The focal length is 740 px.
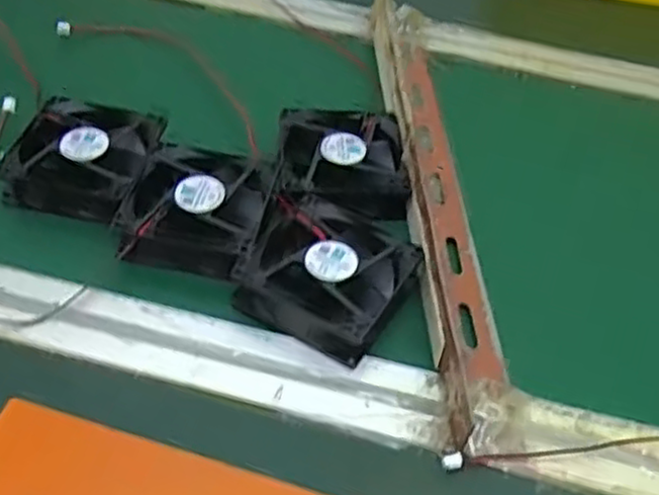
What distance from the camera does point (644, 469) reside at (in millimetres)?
360

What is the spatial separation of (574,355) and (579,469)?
0.203 m

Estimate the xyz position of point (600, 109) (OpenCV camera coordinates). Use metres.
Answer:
(0.214, -0.108, 0.581)

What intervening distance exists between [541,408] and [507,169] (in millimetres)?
241

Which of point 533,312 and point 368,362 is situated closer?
point 368,362

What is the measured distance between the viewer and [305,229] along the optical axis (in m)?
0.426

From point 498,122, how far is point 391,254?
212 millimetres

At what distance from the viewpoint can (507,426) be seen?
36.1 cm

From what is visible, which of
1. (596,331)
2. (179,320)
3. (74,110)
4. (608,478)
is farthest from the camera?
(596,331)

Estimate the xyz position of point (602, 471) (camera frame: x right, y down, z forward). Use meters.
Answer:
(0.132, 0.108, 0.358)

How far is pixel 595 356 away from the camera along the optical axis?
546 millimetres

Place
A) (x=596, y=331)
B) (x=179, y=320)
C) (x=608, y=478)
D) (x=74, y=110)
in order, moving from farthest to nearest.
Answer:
(x=596, y=331) → (x=74, y=110) → (x=179, y=320) → (x=608, y=478)

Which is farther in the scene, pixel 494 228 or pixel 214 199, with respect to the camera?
pixel 494 228

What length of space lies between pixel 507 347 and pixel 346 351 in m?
0.216

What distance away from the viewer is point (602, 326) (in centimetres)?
54.8

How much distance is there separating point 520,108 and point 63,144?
0.340m

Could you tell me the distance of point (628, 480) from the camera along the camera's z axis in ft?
1.168

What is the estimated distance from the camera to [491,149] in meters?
0.569

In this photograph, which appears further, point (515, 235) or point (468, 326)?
point (515, 235)

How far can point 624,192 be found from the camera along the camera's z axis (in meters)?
0.561

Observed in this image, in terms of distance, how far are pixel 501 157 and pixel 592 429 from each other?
0.255m

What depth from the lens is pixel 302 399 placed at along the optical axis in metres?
0.371

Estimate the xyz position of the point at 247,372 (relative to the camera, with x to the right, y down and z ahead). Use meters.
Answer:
(-0.042, 0.063, 0.378)
